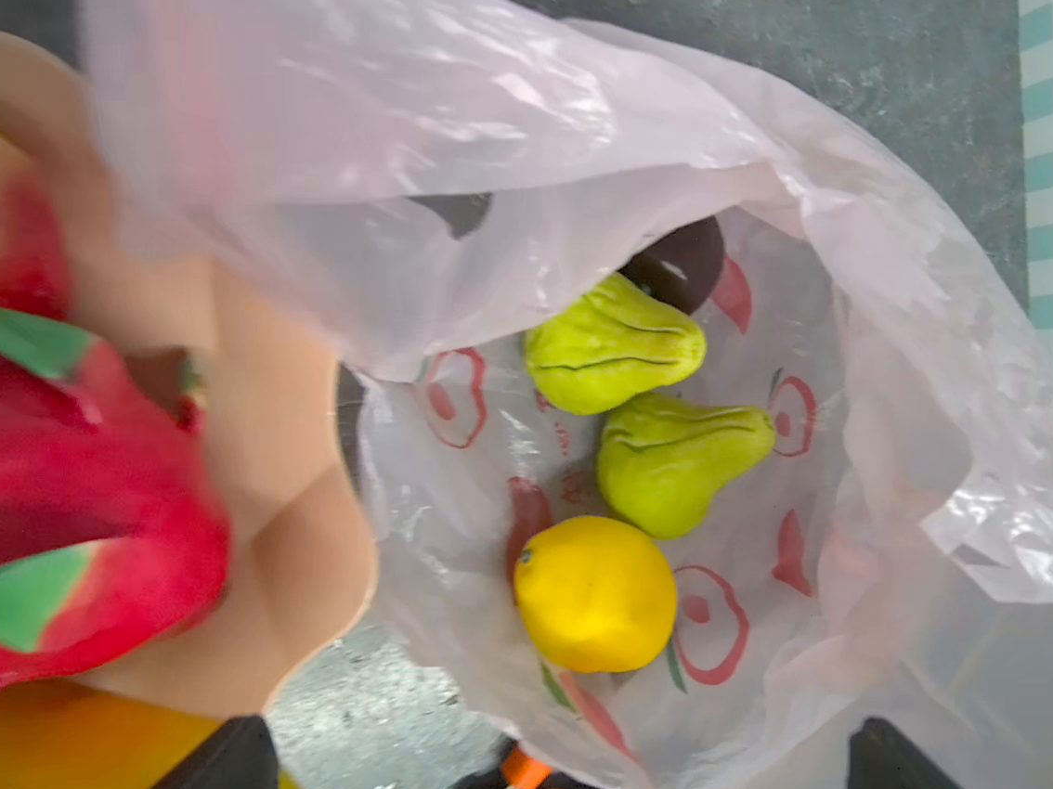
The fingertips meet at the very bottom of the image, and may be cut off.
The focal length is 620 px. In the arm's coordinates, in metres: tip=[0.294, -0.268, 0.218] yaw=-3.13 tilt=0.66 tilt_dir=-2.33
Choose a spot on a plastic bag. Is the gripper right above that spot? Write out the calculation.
Plastic bag: pixel (520, 152)
Going straight down, the gripper lands at: (356, 557)
Offset right in the picture ≈ 0.018 m
Offset up in the picture ≈ 0.105 m
Picture right, in the arm's axes = (cos(yaw), sin(yaw)) = (cos(-3.13), sin(-3.13)) = (-1.000, -0.012)
Picture up, in the arm's axes = (-sin(yaw), cos(yaw)) = (0.012, -1.000)
Move = offset right × picture right + offset up × picture up = 0.018 × (-1.000, -0.012) + 0.105 × (0.012, -1.000) = (-0.017, -0.105) m
Goal = tip + move = (0.294, -0.268) + (-0.017, -0.105) = (0.277, -0.373) m
Length of the move = √((-0.017)² + (-0.105)²) = 0.106 m
Lined up (within 0.02 m)? 0.106 ≥ 0.02, so no
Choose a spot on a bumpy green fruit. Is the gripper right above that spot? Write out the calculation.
Bumpy green fruit: pixel (675, 450)
Going straight down, the gripper lands at: (356, 557)
Offset right in the picture ≈ 0.152 m
Offset up in the picture ≈ 0.027 m
Picture right, in the arm's axes = (cos(yaw), sin(yaw)) = (cos(-3.13), sin(-3.13)) = (-1.000, -0.012)
Picture up, in the arm's axes = (-sin(yaw), cos(yaw)) = (0.012, -1.000)
Move = offset right × picture right + offset up × picture up = 0.152 × (-1.000, -0.012) + 0.027 × (0.012, -1.000) = (-0.152, -0.029) m
Goal = tip + move = (0.294, -0.268) + (-0.152, -0.029) = (0.142, -0.297) m
Length of the move = √((-0.152)² + (-0.029)²) = 0.155 m
Lined up (within 0.02 m)? 0.155 ≥ 0.02, so no
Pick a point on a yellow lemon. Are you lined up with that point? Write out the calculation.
Yellow lemon: pixel (594, 586)
Going straight down, the gripper lands at: (356, 557)
Offset right in the picture ≈ 0.110 m
Offset up in the picture ≈ -0.029 m
Picture right, in the arm's axes = (cos(yaw), sin(yaw)) = (cos(-3.13), sin(-3.13)) = (-1.000, -0.012)
Picture up, in the arm's axes = (-sin(yaw), cos(yaw)) = (0.012, -1.000)
Move = offset right × picture right + offset up × picture up = 0.110 × (-1.000, -0.012) + (-0.029) × (0.012, -1.000) = (-0.110, 0.028) m
Goal = tip + move = (0.294, -0.268) + (-0.110, 0.028) = (0.184, -0.240) m
Length of the move = √((-0.110)² + 0.028²) = 0.114 m
Lined up (within 0.02 m)? 0.114 ≥ 0.02, so no
